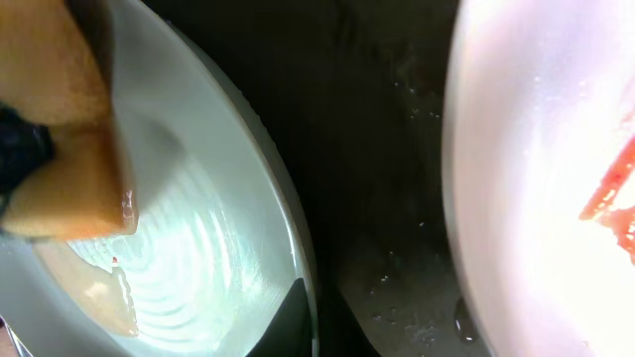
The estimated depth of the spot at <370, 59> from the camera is 7.9 centimetres.
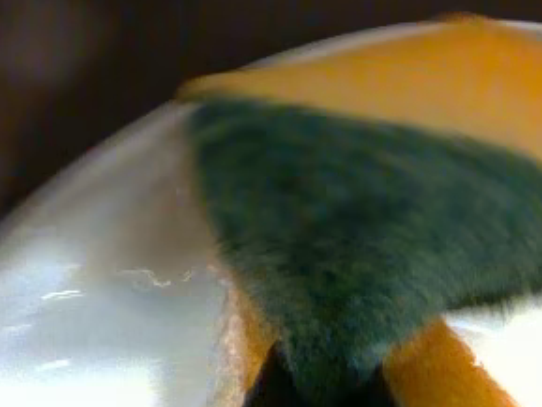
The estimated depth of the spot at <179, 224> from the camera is 9.5 centimetres.
